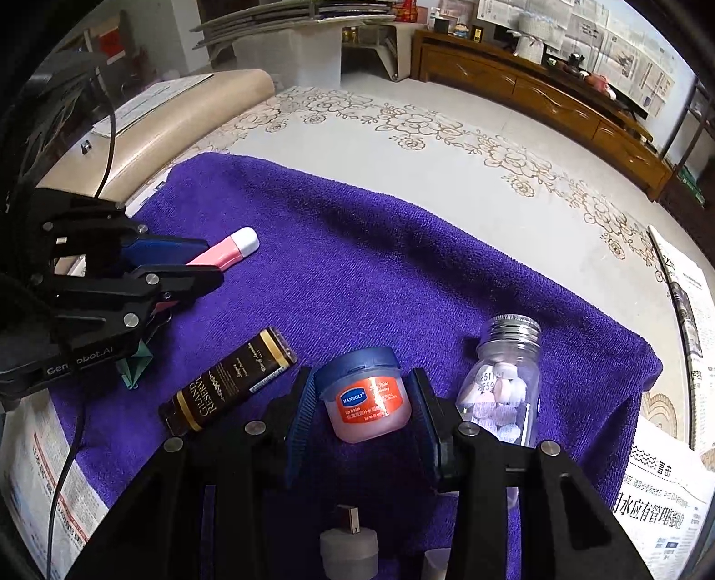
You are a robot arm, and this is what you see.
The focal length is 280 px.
Find the distance between the towel at (380,250) and the small white USB plug at (350,545). [inches]

5.6 in

Find the distance between pixel (346,258) and the green folded paper at (136,365). [inches]

5.6 in

Find the distance between the metal cap at (513,329) and pixel (514,92). [inches]

72.8 in

Find the distance between pixel (295,268) and pixel (143,368). [inches]

4.4 in

Find the distance between pixel (411,342) and the blue lid at (358,361). [inches]

1.5 in

